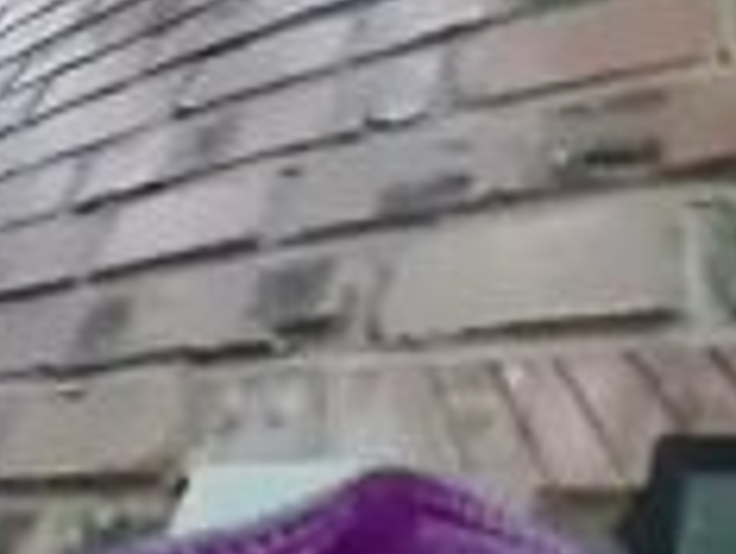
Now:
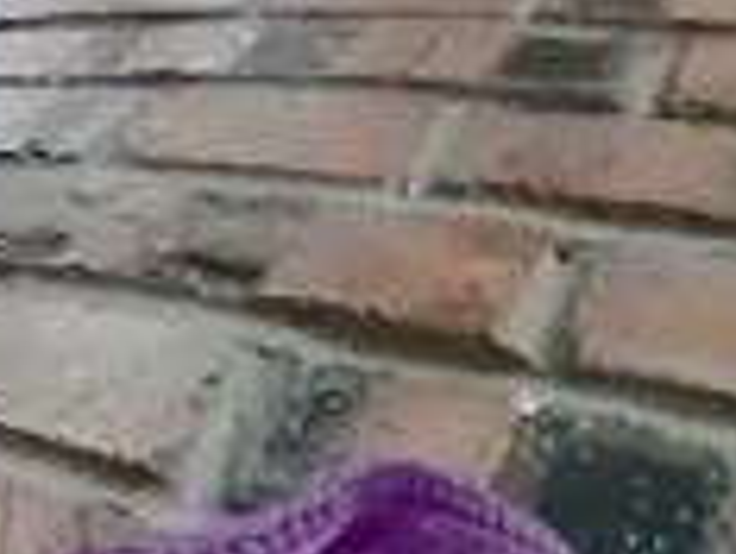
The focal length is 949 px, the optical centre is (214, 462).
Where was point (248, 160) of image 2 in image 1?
[581, 74]
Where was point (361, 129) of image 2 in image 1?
[660, 21]
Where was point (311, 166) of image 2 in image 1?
[638, 63]
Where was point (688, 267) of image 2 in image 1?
out of view
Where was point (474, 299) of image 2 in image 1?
out of view
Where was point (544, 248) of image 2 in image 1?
out of view
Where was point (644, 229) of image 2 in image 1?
out of view
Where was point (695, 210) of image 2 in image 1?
out of view
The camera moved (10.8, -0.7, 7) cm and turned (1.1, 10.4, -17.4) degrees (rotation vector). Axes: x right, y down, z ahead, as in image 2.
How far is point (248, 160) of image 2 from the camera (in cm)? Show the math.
In image 1: (581, 74)
Lens distortion: too large to triangulate
Depth ~ 30.7 cm
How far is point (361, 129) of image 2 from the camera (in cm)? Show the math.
In image 1: (660, 21)
Lens distortion: too large to triangulate
Depth ~ 30.2 cm
